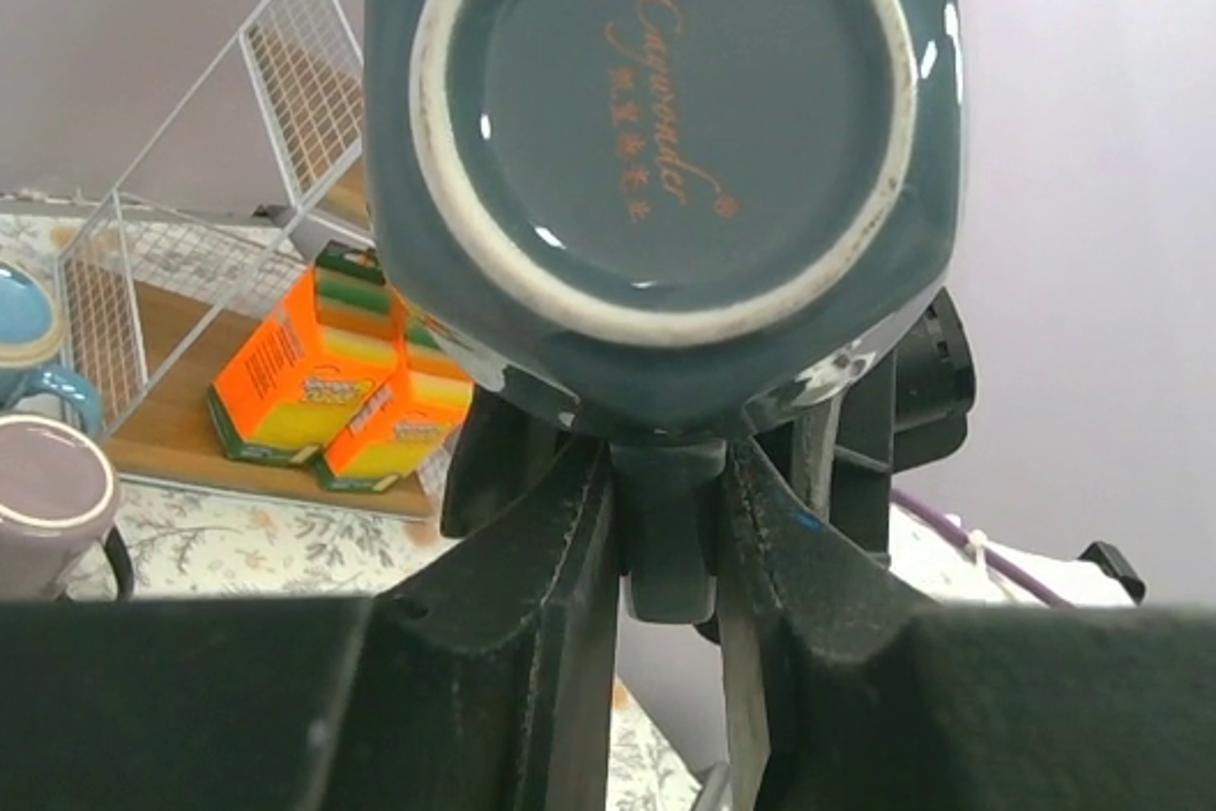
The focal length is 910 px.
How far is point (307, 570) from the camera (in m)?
0.660
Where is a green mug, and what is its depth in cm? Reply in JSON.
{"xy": [662, 67], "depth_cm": 8.3}
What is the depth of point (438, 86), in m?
0.083
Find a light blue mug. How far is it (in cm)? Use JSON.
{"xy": [12, 328], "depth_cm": 45.8}
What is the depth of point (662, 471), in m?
0.114
